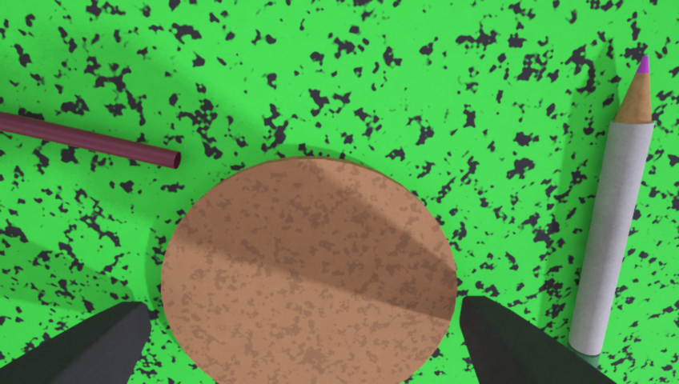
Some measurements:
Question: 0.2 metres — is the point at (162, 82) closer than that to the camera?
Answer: Yes

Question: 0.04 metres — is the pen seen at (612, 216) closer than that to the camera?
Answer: No

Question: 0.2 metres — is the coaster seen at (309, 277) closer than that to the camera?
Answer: Yes

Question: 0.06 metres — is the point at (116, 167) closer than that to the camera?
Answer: No

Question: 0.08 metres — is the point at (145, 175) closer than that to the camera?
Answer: No

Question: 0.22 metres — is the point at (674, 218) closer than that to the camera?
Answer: Yes

